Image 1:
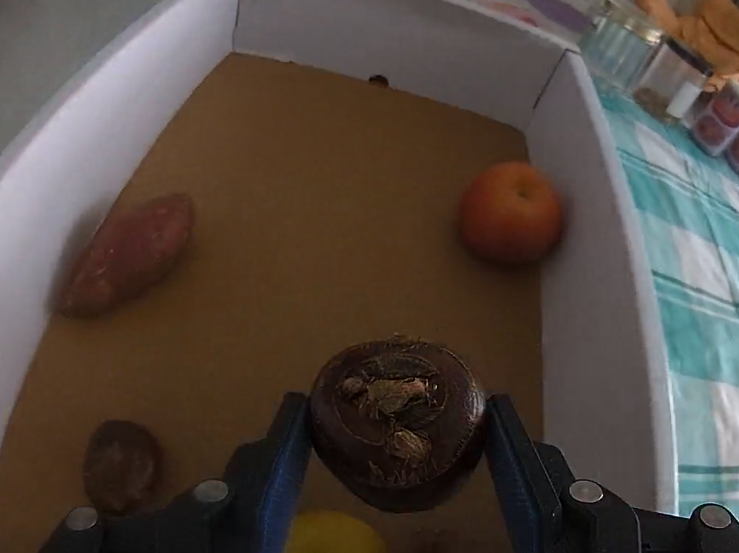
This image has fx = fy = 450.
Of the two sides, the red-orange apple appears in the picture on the right.
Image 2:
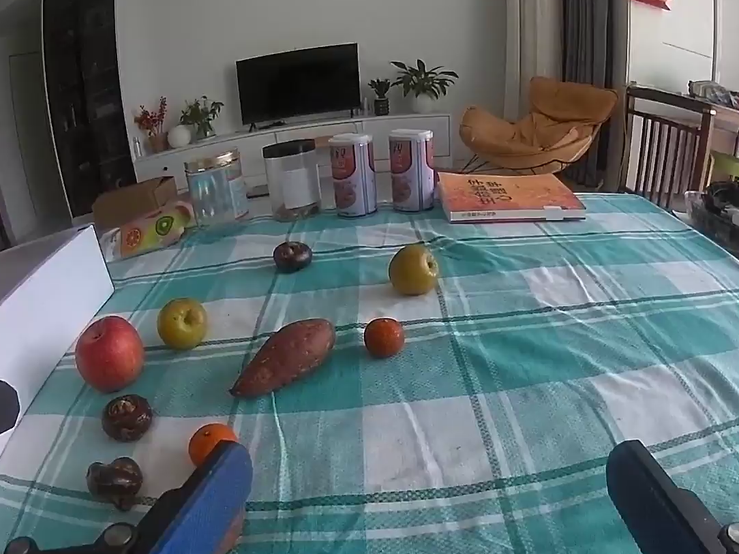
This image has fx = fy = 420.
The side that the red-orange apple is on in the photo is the left.
